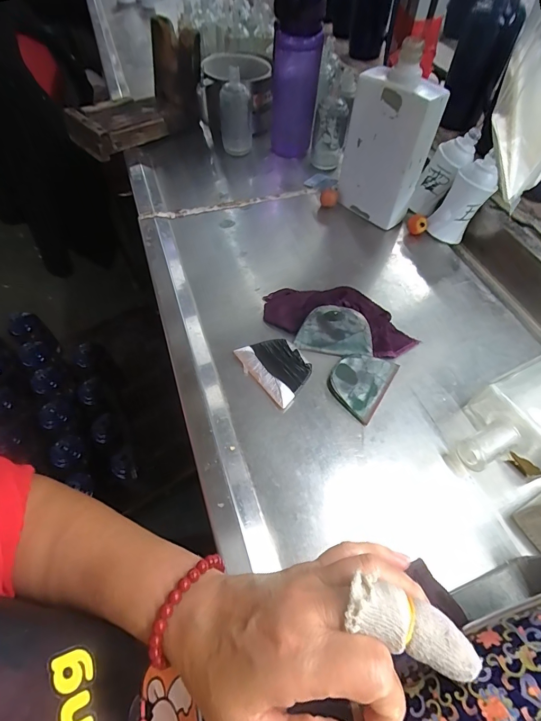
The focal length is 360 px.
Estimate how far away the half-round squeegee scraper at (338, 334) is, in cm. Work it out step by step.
Edges: (294, 338), (373, 353)
Actual size ≈ 9.1 cm
Size in pixels = √((373 − 294)² + (353 − 338)²) = 80 px
Depth = focal length × actual size ÷ size in pixels = 360 × 9.1 ÷ 80 = 41.0 cm
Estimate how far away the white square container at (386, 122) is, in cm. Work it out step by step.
Edges: (420, 41), (358, 215)
Actual size ≈ 25.5 cm
Size in pixels = √((420 − 358)² + (215 − 41)²) = 185 px
Depth = focal length × actual size ÷ size in pixels = 360 × 25.5 ÷ 185 = 49.6 cm
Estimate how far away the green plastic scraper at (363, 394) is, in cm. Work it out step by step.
Edges: (392, 361), (359, 421)
Actual size ≈ 7.5 cm
Size in pixels = √((392 − 359)² + (421 − 361)²) = 68 px
Depth = focal length × actual size ÷ size in pixels = 360 × 7.5 ÷ 68 = 39.7 cm
